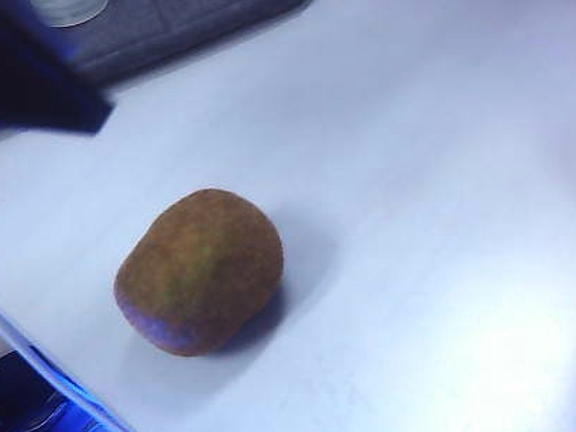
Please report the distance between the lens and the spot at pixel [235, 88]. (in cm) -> Roughly 38.5 cm
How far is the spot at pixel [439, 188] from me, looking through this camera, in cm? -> Roughly 30.4 cm
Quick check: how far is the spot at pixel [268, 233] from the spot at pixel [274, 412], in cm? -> Roughly 7.3 cm
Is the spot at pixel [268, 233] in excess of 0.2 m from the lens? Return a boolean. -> True
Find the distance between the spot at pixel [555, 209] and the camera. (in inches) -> Roughly 11.1 in
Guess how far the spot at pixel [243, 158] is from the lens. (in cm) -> Roughly 34.7 cm
